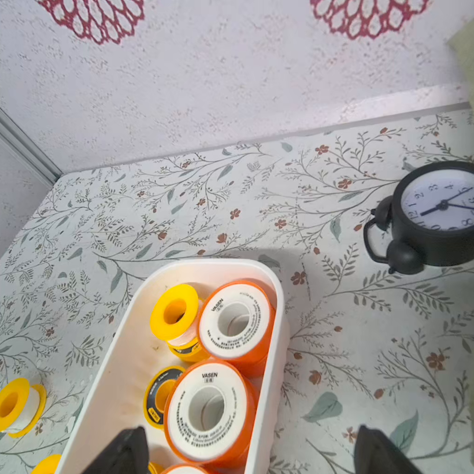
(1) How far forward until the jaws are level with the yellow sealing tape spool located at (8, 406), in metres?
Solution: 0.201 metres
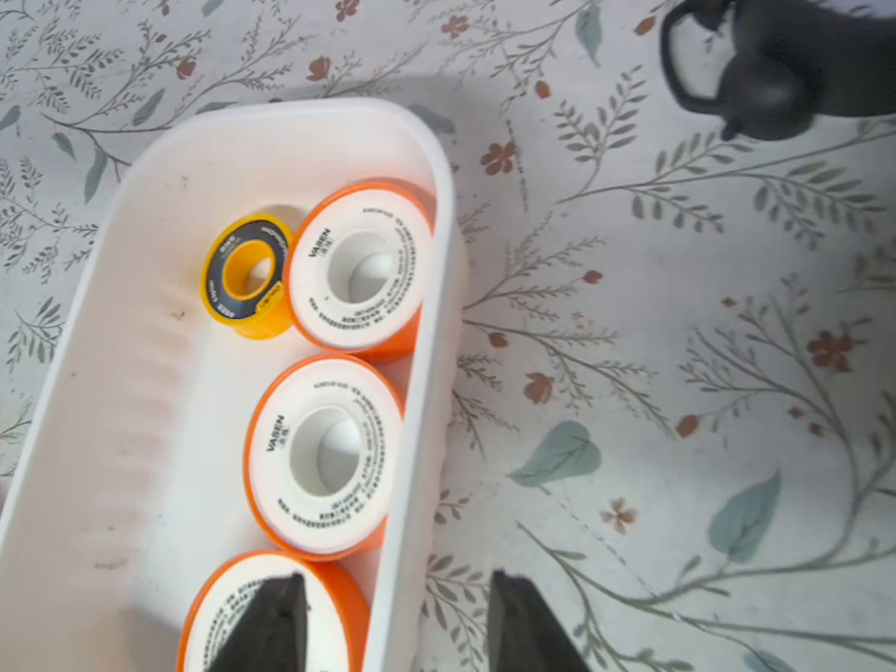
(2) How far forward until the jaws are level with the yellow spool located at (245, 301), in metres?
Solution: 0.175 metres
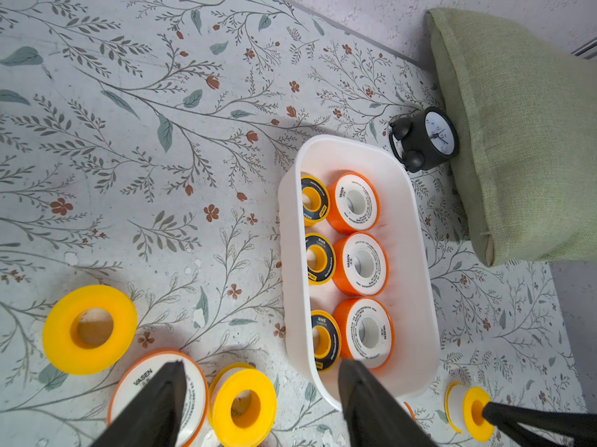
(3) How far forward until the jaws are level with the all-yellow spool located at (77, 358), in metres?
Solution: 0.062 metres
